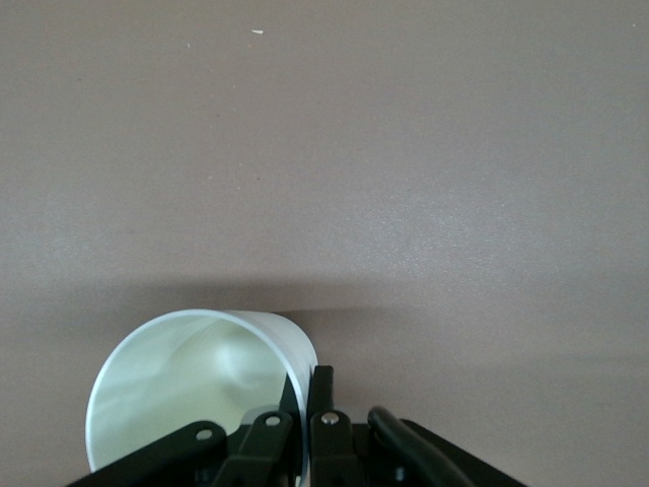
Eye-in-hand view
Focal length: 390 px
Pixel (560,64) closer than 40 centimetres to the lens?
yes

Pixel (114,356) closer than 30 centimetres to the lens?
yes

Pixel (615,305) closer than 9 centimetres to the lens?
no

